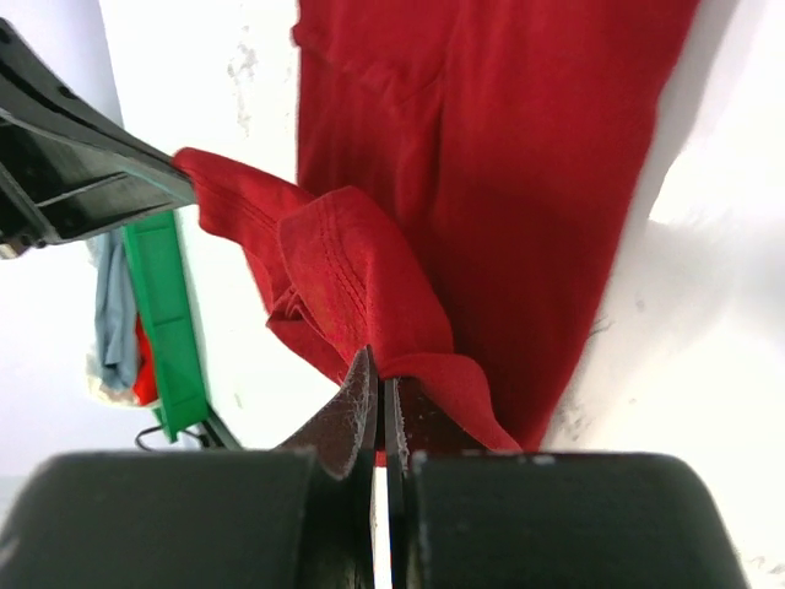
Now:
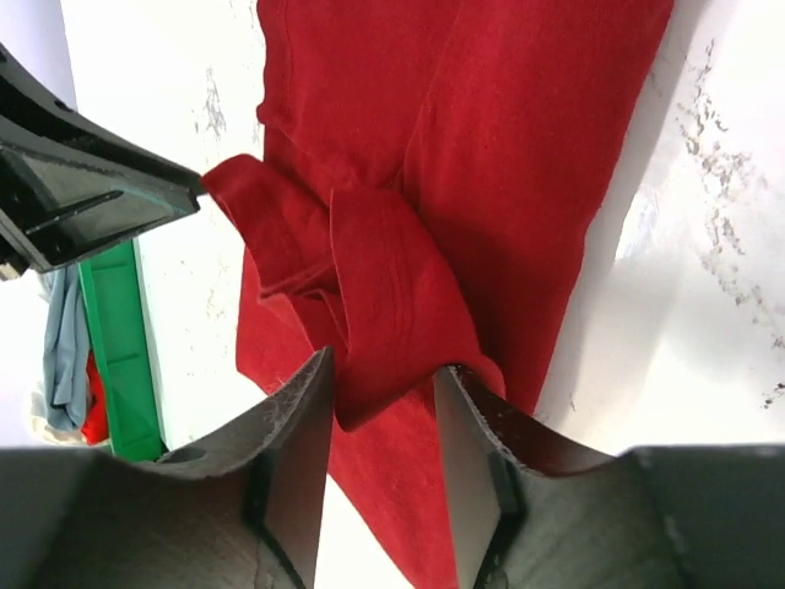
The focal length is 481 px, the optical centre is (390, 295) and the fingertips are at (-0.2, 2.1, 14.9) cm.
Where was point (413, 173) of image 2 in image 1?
[456, 69]
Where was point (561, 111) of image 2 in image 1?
out of view
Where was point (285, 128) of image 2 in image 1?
[321, 46]
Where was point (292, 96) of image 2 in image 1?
[327, 10]
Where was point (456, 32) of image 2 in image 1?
out of view
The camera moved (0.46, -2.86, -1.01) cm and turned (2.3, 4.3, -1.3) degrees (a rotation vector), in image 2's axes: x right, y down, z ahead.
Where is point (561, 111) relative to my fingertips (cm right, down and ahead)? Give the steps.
Same point in image 1: out of view, so can't triangulate
Depth ≈ 13.9 cm
Right of the camera = (x − centre x) × depth / focal length = (561 − 390) × 13.9 / 481 = 4.9 cm
Down from the camera = (y − centre y) × depth / focal length = (111 − 295) × 13.9 / 481 = -5.3 cm
Offset = (right, down, depth) − fingertips = (4.9, -5.3, 13.9) − (-0.2, 2.1, 14.9) = (5.1, -7.4, -1.0) cm
Is that point where the fingertips would close? no
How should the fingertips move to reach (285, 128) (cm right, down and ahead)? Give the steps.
Same point in image 1: (321, 46)
Lens distortion: small
Without the rotation = (321, 46) rotated by (-2.3, -4.3, 1.3) degrees = (291, 65)
Parallax in y = 65 − 128 = -63 px
Pixels from centre = 65 − 295 = -230 px
Depth = (focal length × move down − pixels from centre × move ahead) / parallax = (481 × (-2.86) − (-230) × (-1.01)) / (-63) = (-1375.66 − 232.3) / (-63) = -1607.96 / (-63) = 25.5 cm
Right of the camera = (x − centre x) × depth / focal length = (285 − 390) × 25.5 / 481 = -5.6 cm
Down from the camera = (y − centre y) × depth / focal length = (128 − 295) × 25.5 / 481 = -8.9 cm
Offset = (right, down, depth) − fingertips = (-5.6, -8.9, 25.5) − (-0.2, 2.1, 14.9) = (-5.4, -11.0, 10.6) cm
Is that point where the fingertips would close? no
